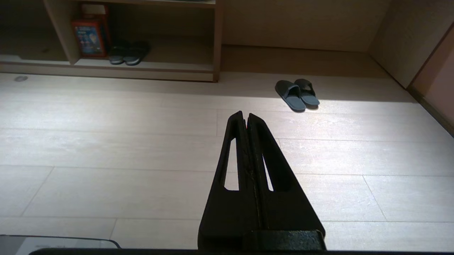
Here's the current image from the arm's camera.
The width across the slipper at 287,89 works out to 0.11 meters.
